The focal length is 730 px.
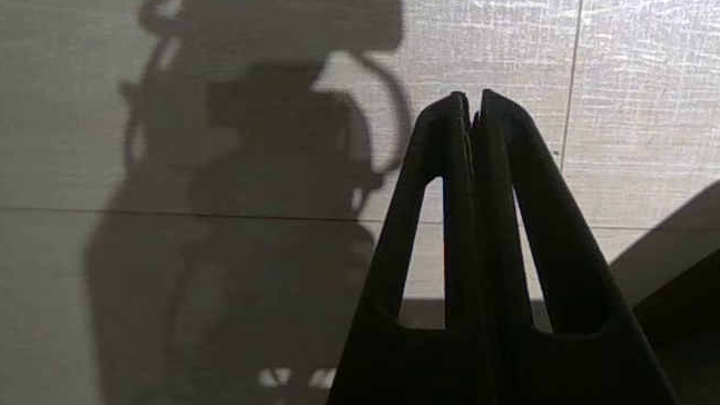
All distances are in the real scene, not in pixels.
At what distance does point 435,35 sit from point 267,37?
0.335 ft

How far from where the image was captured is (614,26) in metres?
0.418

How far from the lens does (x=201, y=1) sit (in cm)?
43.3

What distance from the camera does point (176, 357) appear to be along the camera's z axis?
21.82 inches

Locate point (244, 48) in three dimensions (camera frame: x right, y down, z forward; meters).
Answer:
(-0.070, -0.095, 0.444)

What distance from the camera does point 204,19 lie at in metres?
0.438

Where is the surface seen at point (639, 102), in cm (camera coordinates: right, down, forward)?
(17.4, -6.2, 43.8)

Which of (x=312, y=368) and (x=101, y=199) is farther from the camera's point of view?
(x=312, y=368)

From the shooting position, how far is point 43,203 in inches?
19.88

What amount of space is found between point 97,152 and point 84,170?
1.7 cm

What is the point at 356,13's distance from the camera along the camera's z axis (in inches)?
16.86

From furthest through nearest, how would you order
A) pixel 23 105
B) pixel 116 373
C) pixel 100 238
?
pixel 116 373 > pixel 100 238 > pixel 23 105

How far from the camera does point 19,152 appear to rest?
0.490m

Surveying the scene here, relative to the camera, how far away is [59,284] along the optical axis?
53.4 cm

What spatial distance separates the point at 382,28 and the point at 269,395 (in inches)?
11.55

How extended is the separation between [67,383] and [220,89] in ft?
0.898

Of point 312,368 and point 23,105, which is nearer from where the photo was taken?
point 23,105

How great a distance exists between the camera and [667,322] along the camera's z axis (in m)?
0.505

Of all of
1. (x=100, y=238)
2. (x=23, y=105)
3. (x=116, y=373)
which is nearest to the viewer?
(x=23, y=105)

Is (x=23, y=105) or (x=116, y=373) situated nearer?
(x=23, y=105)

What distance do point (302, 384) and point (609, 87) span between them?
0.309m

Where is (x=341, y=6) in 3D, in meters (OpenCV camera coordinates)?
(-0.011, -0.118, 0.427)

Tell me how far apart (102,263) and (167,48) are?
167mm
